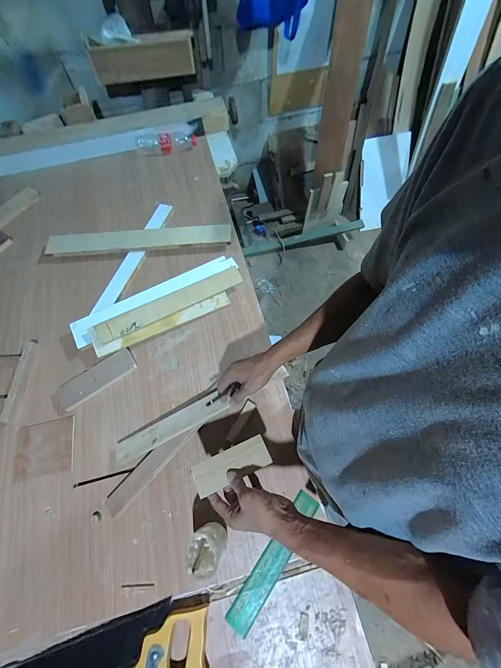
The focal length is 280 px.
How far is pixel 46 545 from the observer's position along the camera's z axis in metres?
0.56

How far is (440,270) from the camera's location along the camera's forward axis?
211 mm

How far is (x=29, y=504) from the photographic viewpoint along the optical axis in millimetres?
596

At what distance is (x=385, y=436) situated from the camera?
266mm

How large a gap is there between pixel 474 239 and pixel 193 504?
0.63 metres

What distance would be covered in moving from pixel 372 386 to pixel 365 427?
43 mm

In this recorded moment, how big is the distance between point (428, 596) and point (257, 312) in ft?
1.99

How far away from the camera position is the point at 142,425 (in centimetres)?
65.3

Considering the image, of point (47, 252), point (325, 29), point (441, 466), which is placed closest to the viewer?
point (441, 466)

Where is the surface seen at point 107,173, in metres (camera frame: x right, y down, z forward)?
(-0.531, -0.597, 1.041)

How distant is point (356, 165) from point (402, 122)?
31.1 cm

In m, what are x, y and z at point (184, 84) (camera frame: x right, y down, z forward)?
(-0.280, -1.064, 1.196)

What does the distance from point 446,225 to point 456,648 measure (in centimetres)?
37.5

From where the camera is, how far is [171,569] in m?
0.54

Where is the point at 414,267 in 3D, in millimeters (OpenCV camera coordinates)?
(138, -56, 236)

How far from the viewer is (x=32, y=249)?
0.94 metres

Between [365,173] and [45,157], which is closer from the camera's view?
[45,157]

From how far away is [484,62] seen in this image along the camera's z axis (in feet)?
4.41

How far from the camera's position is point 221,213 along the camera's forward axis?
3.079ft

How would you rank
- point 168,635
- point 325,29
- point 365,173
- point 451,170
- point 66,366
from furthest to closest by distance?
point 365,173
point 325,29
point 66,366
point 168,635
point 451,170

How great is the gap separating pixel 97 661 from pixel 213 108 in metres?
1.59

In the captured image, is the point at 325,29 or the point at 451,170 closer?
the point at 451,170

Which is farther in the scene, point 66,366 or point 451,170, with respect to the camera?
point 66,366
